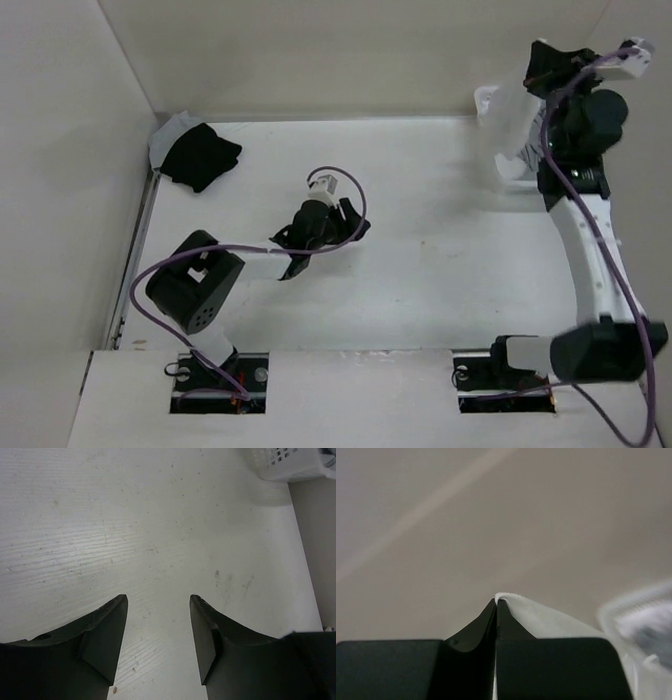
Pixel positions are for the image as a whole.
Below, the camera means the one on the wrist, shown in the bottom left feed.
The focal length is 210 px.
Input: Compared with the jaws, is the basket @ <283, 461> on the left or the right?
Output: It's right for the basket @ <283, 461>.
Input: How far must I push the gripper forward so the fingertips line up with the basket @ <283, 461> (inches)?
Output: 12.8 in in the pointing direction.
